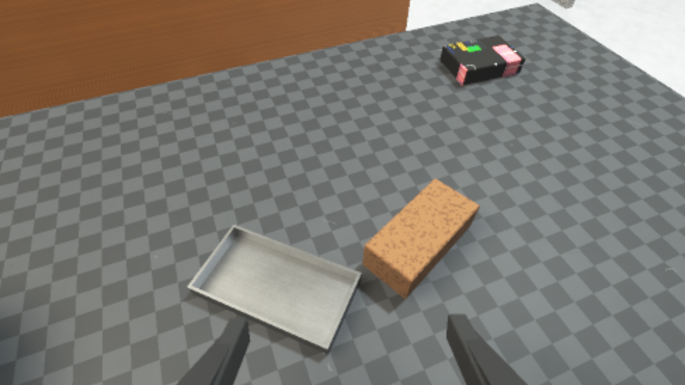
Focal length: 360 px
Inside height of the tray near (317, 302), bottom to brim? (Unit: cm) about 0.8 centimetres
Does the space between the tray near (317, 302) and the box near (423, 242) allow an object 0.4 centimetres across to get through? yep
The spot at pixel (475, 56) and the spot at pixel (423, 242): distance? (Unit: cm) about 20.1 centimetres
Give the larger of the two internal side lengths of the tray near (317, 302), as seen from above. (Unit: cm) about 7.7 centimetres
